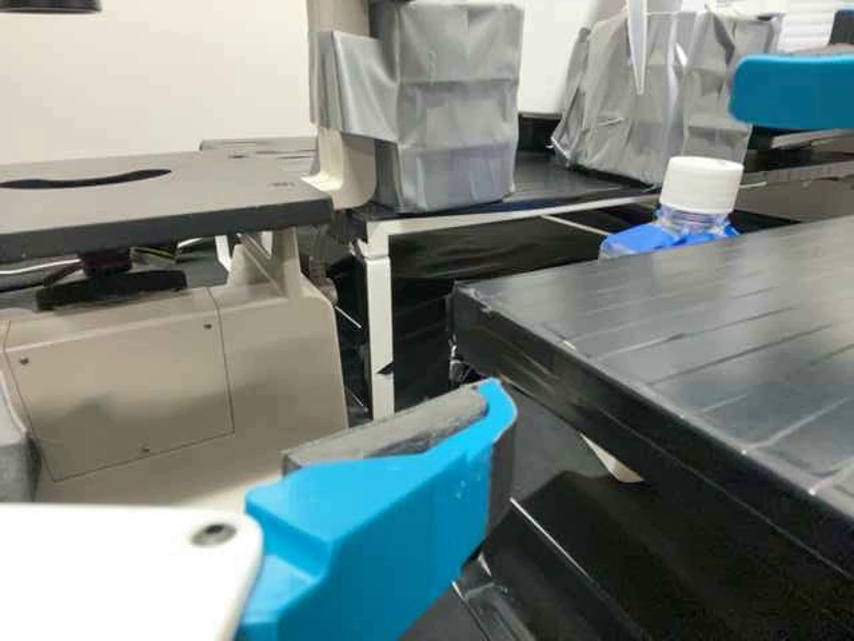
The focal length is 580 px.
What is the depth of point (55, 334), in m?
0.274
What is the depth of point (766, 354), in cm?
17.8
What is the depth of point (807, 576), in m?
0.121
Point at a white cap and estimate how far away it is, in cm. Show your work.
Location: (701, 186)
Edges: (697, 213), (705, 157)
Apparent size = √((705 − 697)² + (213 − 157)²) = 57 px
True size ≈ 3.3 cm
Depth = focal length × true size / apparent size = 580 × 3.3 / 57 = 33.6 cm
